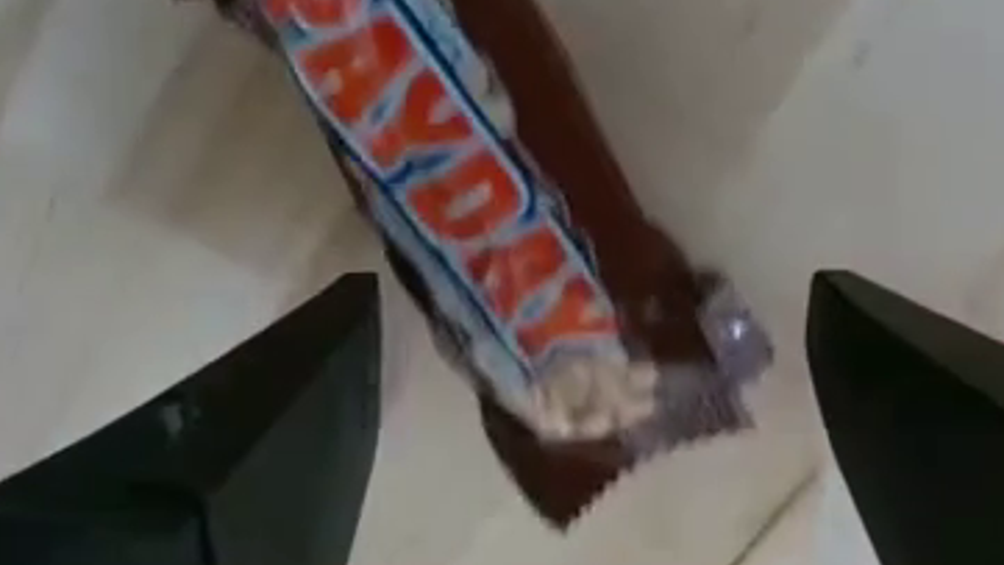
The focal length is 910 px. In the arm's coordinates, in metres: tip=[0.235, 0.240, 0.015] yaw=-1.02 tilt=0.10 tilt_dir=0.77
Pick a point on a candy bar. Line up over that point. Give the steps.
Candy bar: at (457, 215)
Where the gripper would land: (621, 324)
Error right in the picture ≈ -0.019 m
Error up in the picture ≈ 0.015 m
Picture right, in the arm's axes = (cos(yaw), sin(yaw)) = (cos(-1.02), sin(-1.02)) = (0.523, -0.852)
Picture up, in the arm's axes = (-sin(yaw), cos(yaw)) = (0.852, 0.523)
Move = error right · picture right + error up · picture up = -0.019 · (0.523, -0.852) + 0.015 · (0.852, 0.523) = (0.003, 0.024) m
Target = tip + move = (0.235, 0.240) + (0.003, 0.024) = (0.238, 0.264) m
Length of the move = √(0.003² + 0.024²) = 0.024 m
Lined up already (within 0.02 m)? 0.024 ≥ 0.02, so no
